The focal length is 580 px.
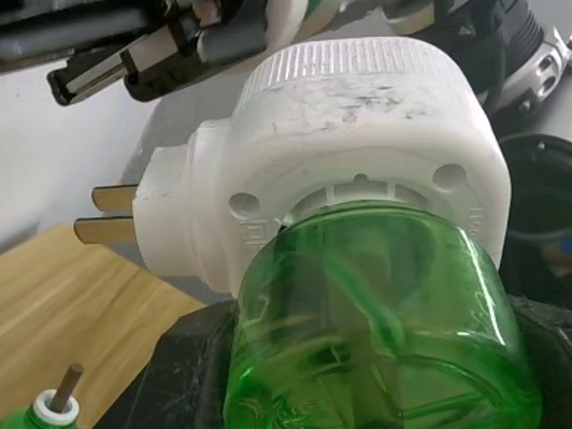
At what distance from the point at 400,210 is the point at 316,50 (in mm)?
41

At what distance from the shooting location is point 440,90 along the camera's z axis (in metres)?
0.099

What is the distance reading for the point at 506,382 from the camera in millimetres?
70

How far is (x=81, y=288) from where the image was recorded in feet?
1.526

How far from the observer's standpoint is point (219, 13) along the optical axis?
137 millimetres

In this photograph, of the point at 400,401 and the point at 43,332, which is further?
the point at 43,332

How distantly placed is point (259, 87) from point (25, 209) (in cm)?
43.3

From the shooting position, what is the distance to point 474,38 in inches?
10.08

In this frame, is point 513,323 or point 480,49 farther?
point 480,49

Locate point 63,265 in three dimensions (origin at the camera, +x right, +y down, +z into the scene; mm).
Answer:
(-181, 42, 483)

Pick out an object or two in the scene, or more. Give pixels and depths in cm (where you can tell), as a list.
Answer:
- green liquid bottle (377, 343): 6.9 cm
- prongs (111, 204)

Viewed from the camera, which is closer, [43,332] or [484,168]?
[484,168]

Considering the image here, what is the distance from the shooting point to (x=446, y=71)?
10.6 cm

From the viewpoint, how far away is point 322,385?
0.237 feet

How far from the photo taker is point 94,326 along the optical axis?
0.431m

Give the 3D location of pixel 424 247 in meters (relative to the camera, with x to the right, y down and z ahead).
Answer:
(0.019, 0.005, 0.081)

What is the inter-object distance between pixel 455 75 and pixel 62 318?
381 mm
